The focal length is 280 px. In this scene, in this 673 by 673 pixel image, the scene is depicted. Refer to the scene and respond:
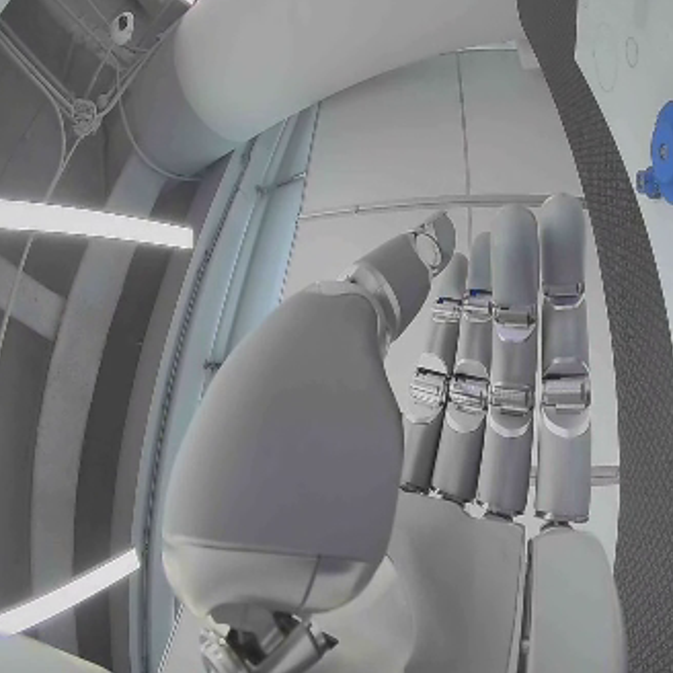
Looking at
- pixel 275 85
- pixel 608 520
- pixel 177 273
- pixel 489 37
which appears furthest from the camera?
pixel 177 273

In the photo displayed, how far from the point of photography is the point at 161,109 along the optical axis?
4.511 ft

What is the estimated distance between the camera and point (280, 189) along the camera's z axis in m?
2.159

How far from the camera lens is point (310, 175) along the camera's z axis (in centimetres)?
149.6

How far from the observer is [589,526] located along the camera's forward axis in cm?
57.6

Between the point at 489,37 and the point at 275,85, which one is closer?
the point at 489,37

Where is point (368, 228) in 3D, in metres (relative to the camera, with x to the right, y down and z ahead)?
(0.140, -0.395, 1.234)

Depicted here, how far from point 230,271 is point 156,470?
121.7 cm

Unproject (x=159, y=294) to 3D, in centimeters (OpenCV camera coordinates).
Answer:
(-125.9, -22.9, 177.8)

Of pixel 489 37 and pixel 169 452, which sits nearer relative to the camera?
pixel 489 37

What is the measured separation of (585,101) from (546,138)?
1075 mm

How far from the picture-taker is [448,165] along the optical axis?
1.127m

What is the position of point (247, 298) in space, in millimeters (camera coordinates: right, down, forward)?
(-651, -218, 1989)

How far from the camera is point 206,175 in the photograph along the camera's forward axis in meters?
2.021

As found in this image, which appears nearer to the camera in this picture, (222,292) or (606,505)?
(606,505)

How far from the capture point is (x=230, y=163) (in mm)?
1960

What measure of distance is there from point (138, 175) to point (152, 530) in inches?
72.13

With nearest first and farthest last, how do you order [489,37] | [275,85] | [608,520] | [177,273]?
[608,520] → [489,37] → [275,85] → [177,273]

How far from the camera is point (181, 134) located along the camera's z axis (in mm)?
1559

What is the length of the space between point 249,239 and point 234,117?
2.546 ft

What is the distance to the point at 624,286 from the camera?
0.202 metres

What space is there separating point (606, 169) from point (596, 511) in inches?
35.61

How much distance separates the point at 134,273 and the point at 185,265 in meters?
0.382
